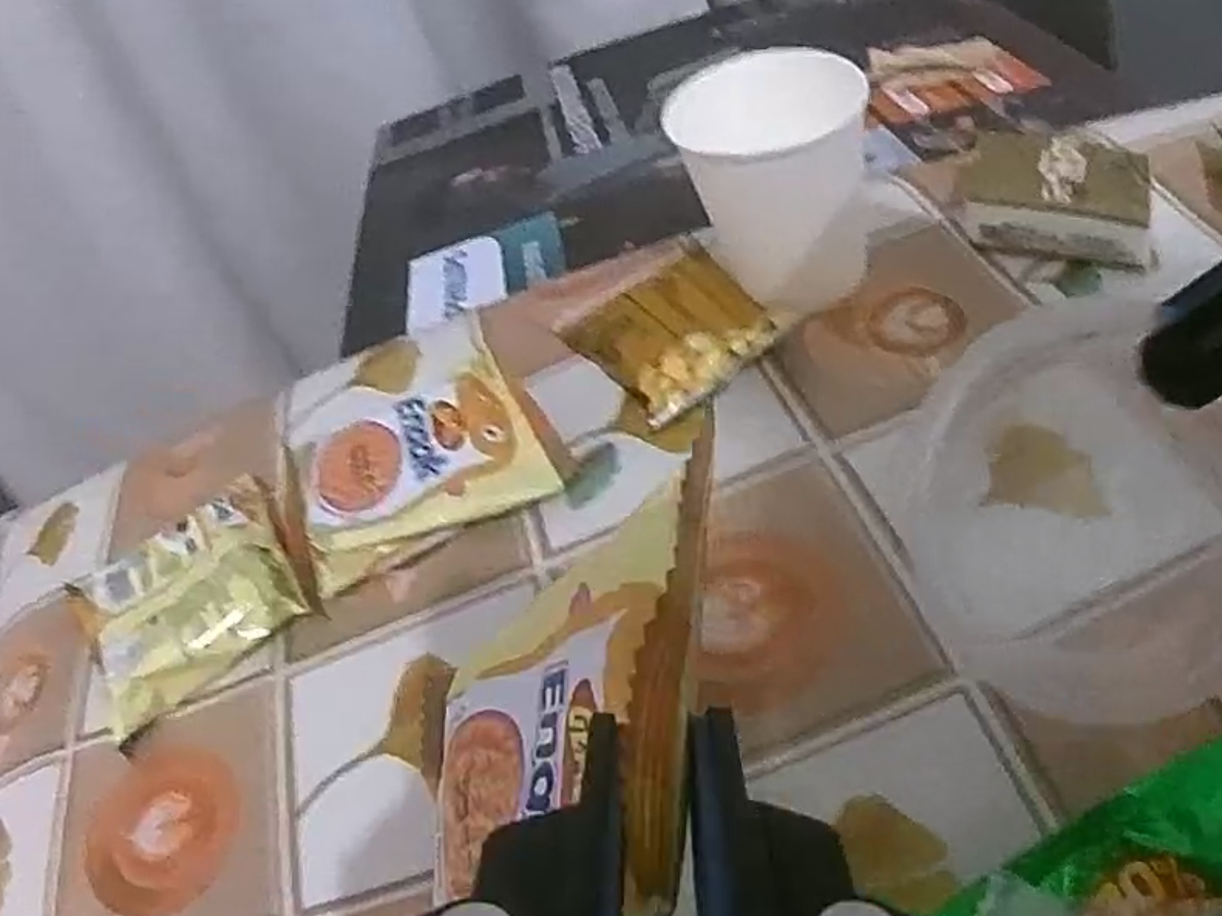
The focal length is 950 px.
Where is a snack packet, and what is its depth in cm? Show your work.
Location: (414, 436)
Opposite edges: (293, 499), (523, 393)
Apparent span = sqrt((523 - 293)^2 + (499 - 393)^2) = 253 px
Actual span: about 9.5 cm
Distance from the camera = focal length * actual span / apparent span = 950 * 9.5 / 253 = 35.7 cm
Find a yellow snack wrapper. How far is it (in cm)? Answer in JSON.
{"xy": [175, 610], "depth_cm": 31.5}
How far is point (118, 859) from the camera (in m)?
0.270
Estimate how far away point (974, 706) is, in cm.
23.2
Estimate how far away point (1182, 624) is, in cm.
22.7
